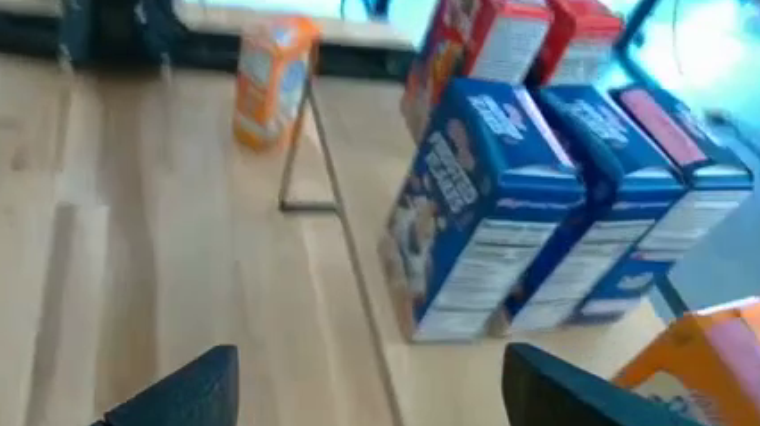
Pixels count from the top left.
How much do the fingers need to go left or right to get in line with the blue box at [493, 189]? right: 0.059m
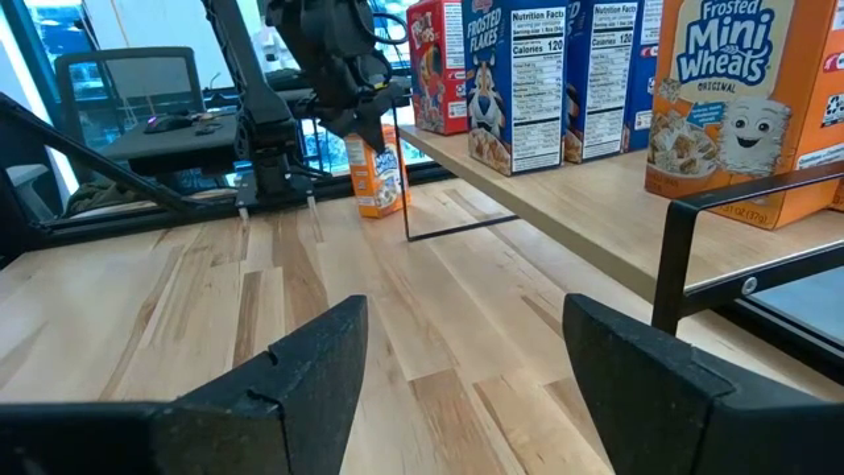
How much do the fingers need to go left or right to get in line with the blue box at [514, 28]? right: 0.040m
